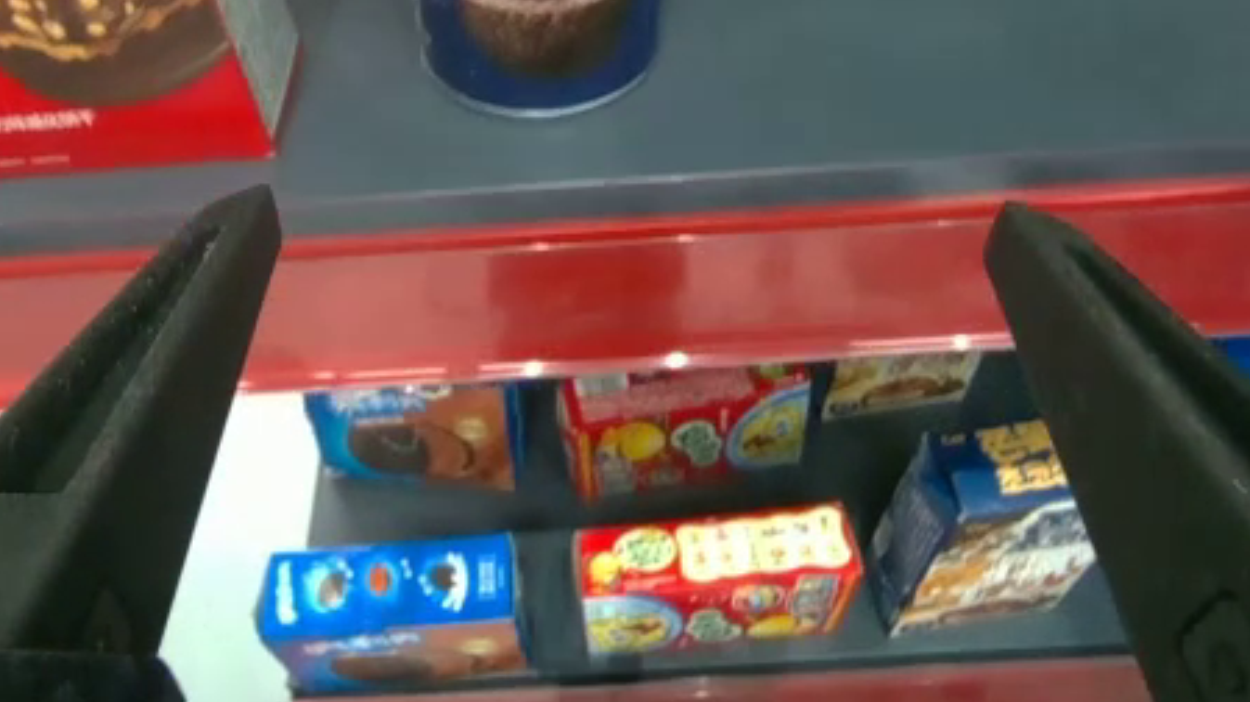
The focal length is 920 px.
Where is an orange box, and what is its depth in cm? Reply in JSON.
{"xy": [722, 578], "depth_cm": 47.5}
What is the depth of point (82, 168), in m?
0.235
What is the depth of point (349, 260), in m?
0.220
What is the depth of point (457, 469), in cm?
59.3
